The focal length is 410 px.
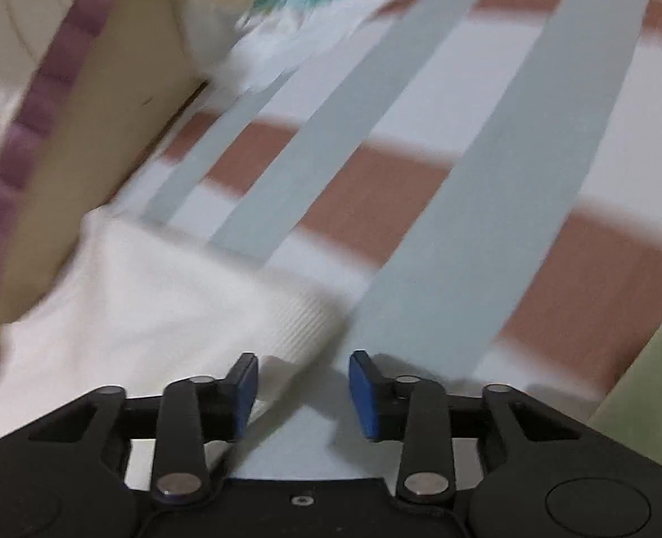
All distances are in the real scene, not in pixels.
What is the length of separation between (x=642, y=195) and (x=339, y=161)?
16.6 cm

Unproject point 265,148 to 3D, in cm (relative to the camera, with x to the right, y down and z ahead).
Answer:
(-4.7, -8.8, 29.6)

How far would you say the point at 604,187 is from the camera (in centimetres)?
14.4

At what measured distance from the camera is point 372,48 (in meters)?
0.292

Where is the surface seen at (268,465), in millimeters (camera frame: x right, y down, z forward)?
(-25, 81, 157)

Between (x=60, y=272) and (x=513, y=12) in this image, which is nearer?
(x=513, y=12)

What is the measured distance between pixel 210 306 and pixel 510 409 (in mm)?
152

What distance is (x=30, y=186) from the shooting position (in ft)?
1.202

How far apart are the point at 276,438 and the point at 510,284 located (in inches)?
4.38

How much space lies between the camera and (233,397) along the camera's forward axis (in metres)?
0.093

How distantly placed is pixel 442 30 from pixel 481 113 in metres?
0.105

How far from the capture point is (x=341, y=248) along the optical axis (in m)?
0.206

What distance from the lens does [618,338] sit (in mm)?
116

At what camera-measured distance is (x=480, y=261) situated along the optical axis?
162 mm

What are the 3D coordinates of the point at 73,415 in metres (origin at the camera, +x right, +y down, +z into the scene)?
(-0.055, 0.032, 0.074)

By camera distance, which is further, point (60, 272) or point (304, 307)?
point (60, 272)

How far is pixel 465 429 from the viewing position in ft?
0.291

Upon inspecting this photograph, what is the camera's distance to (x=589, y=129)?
15.9 cm

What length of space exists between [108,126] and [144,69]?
78mm

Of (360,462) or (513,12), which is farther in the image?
(513,12)

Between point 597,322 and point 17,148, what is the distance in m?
0.493

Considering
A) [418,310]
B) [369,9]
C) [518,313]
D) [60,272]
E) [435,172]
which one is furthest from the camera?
[60,272]

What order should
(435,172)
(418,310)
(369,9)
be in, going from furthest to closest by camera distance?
(369,9) > (435,172) > (418,310)
